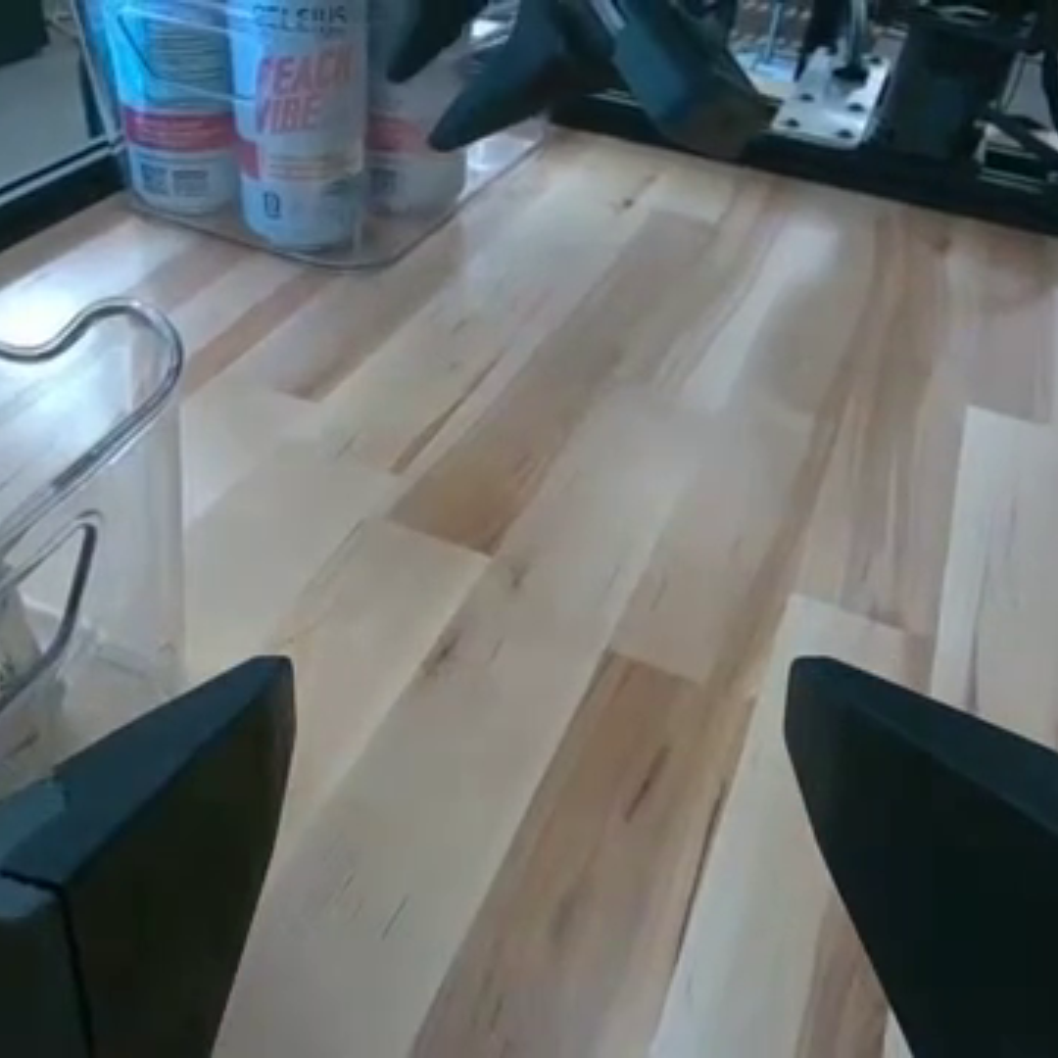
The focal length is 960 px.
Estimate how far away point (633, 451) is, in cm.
34.8
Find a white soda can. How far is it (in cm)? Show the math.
Location: (301, 86)
Opposite edges: (239, 124), (362, 124)
Apparent size = 362 - 239 = 123 px
Physical size ≈ 5.2 cm
Distance from the camera = focal length × physical size / apparent size = 960 × 5.2 / 123 = 40.6 cm
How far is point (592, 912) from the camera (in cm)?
21.7
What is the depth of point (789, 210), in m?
0.519
